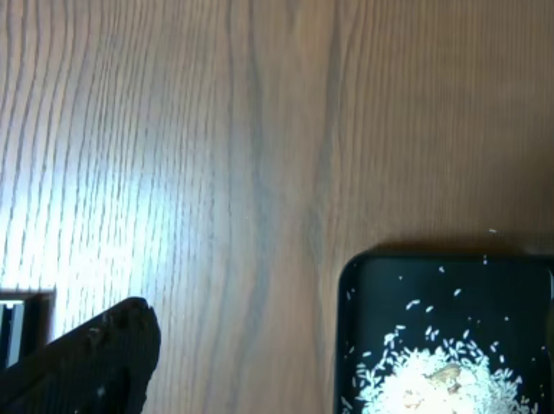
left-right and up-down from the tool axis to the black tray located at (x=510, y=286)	128 mm right, 183 mm down.
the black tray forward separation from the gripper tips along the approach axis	216 mm.
